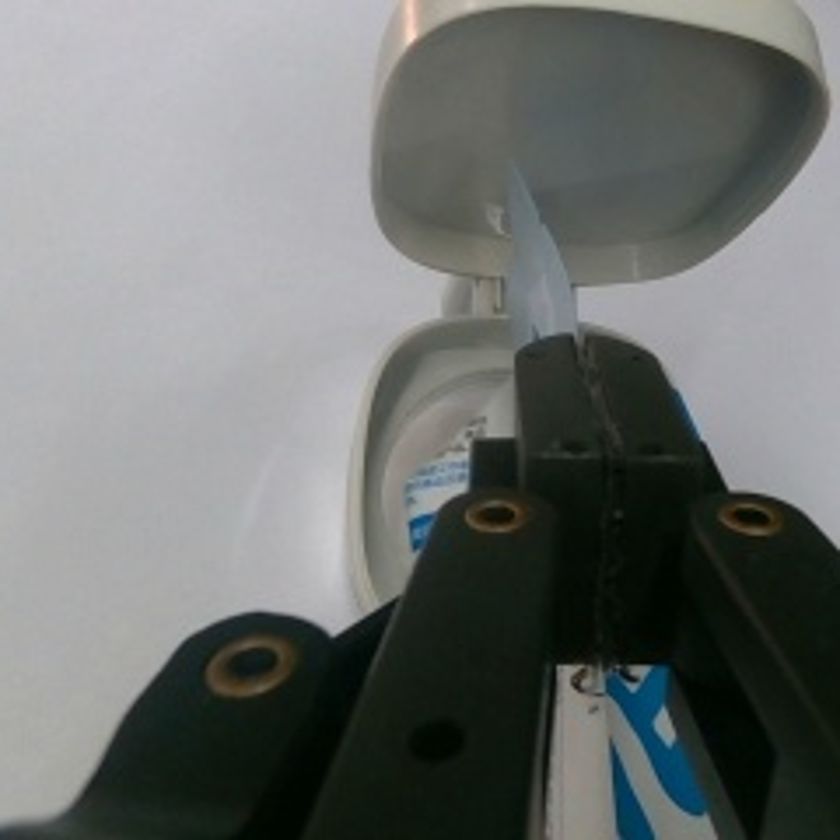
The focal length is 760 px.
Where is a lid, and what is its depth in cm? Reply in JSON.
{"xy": [649, 99], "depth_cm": 12.6}
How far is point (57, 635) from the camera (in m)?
0.22
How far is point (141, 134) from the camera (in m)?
0.27
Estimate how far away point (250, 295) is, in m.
0.26
